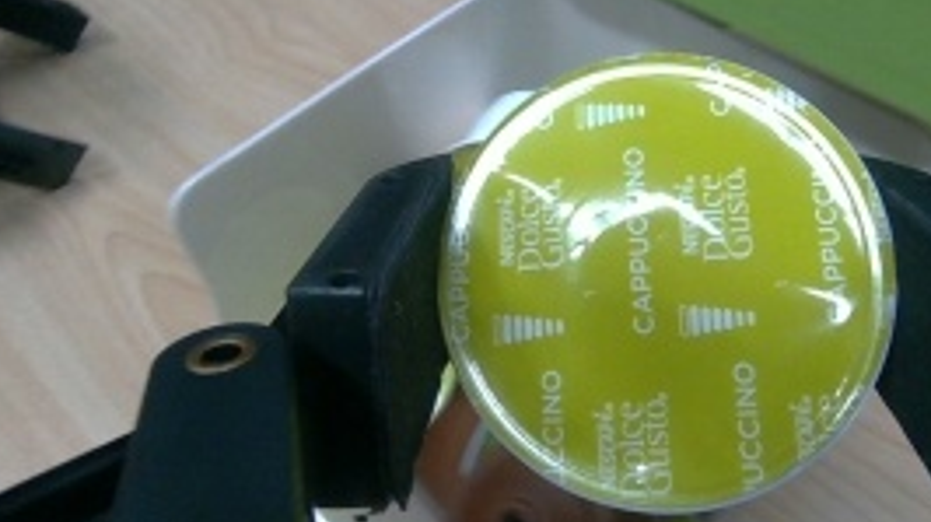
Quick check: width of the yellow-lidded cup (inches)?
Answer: 2.0
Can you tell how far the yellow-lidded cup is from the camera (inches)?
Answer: 3.3
